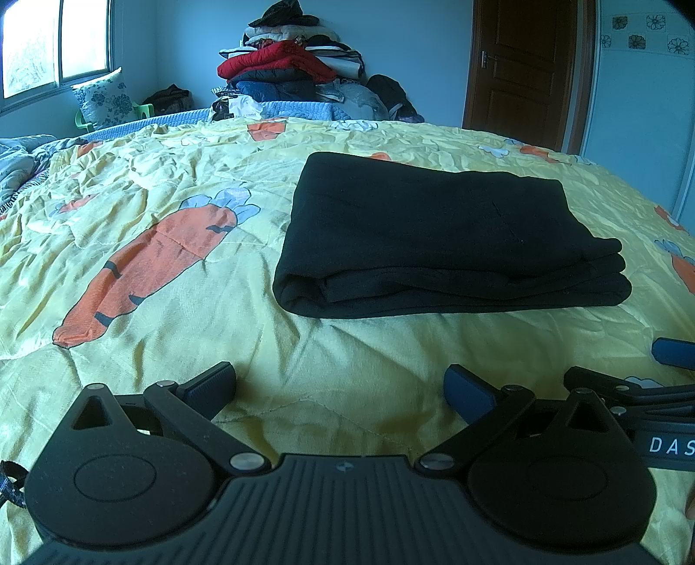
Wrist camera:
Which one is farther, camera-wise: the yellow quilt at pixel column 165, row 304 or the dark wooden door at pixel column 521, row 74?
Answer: The dark wooden door
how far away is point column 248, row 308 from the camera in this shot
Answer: 0.181m
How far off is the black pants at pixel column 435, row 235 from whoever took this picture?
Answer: 0.205m
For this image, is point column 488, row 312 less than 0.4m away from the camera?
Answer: Yes
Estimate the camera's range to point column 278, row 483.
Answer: 0.054m
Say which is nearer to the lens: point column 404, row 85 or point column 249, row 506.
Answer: Point column 249, row 506
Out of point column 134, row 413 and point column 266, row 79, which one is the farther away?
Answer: Point column 266, row 79
